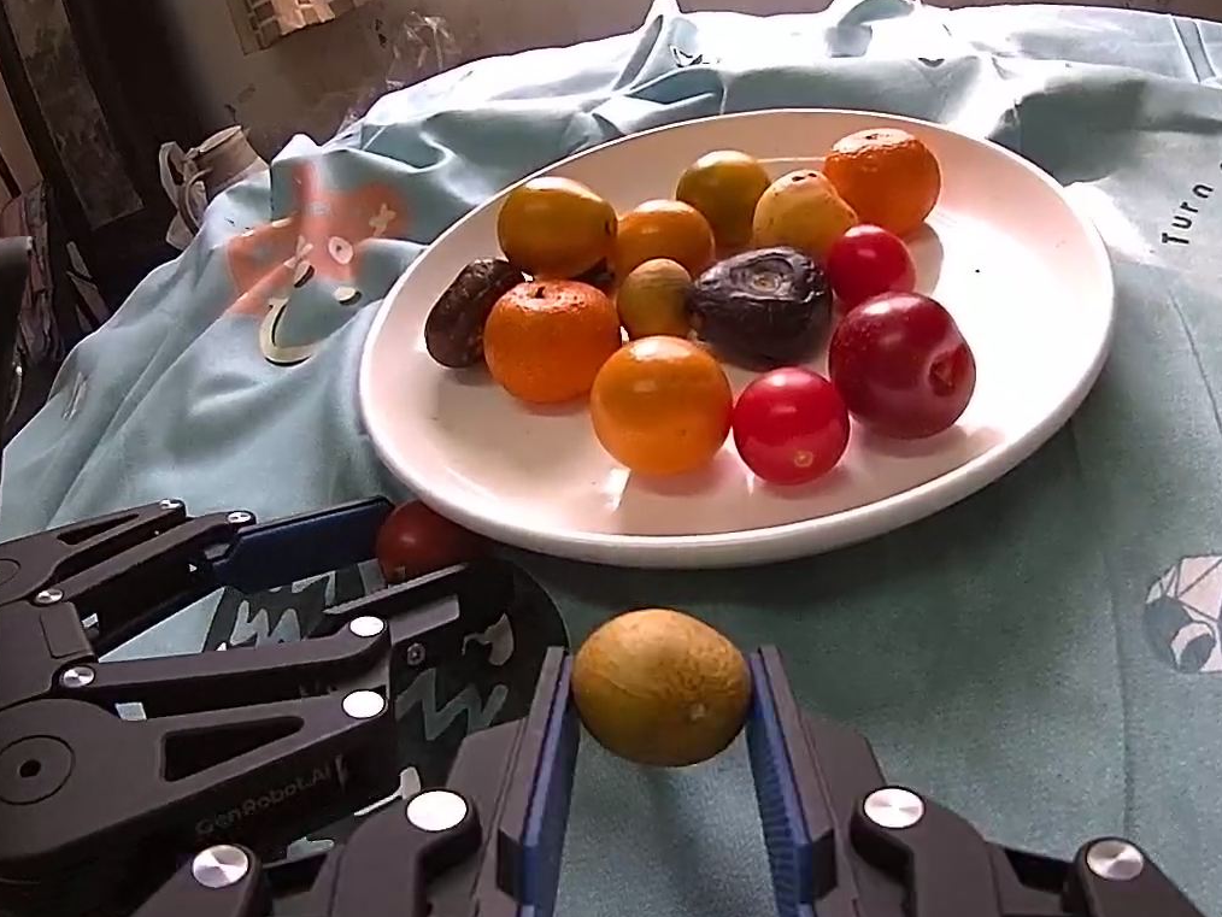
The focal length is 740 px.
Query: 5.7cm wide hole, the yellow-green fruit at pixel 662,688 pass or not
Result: Yep
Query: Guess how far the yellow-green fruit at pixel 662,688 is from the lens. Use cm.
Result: Around 10.6cm
